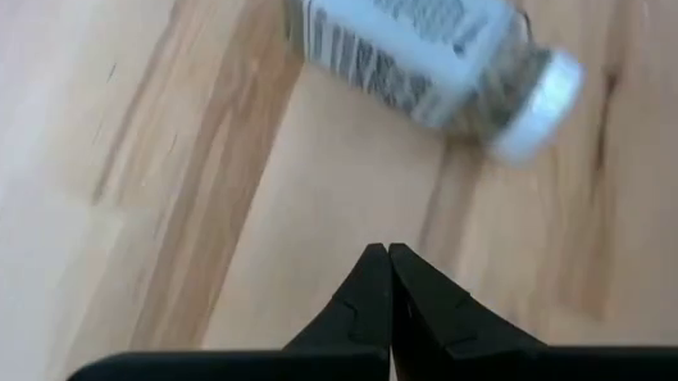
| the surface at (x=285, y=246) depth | 16 cm |
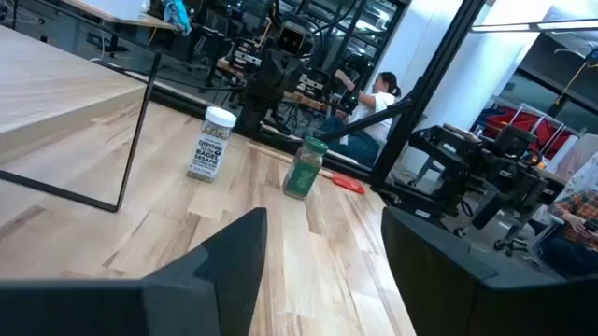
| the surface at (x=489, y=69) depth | 317 cm |
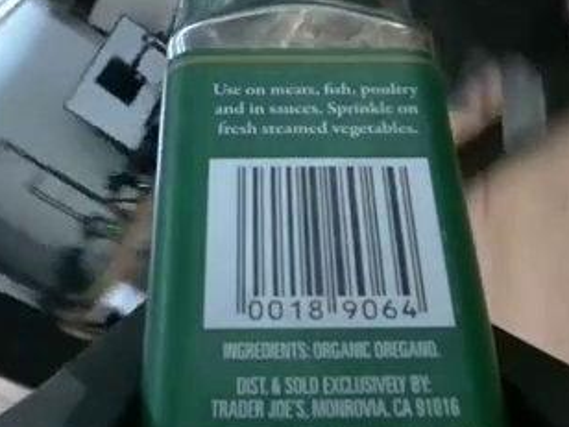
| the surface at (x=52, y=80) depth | 406 cm |
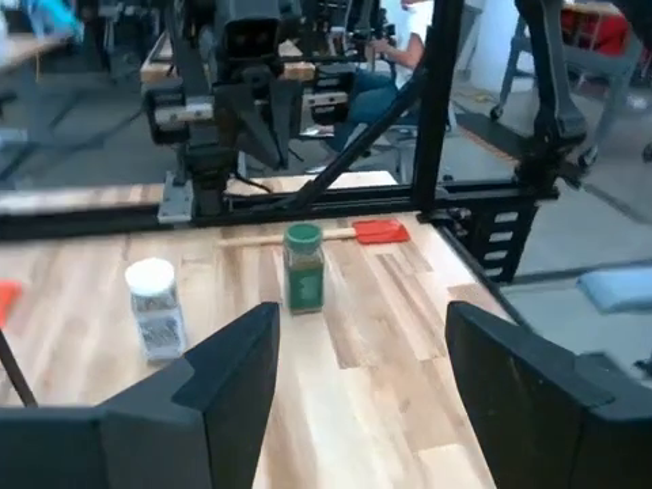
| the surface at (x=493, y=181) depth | 84 cm |
